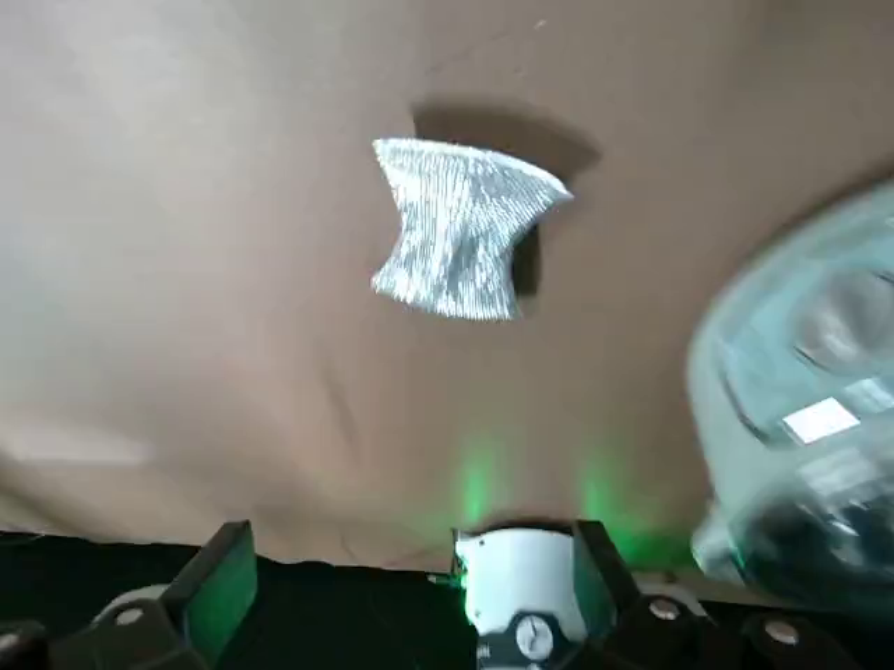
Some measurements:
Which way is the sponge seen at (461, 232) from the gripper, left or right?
Right
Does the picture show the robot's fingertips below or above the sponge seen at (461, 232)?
Below
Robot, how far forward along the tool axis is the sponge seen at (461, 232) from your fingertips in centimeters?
Around 13.1 centimeters
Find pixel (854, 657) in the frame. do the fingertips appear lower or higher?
Higher
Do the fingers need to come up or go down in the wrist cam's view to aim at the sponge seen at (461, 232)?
Up
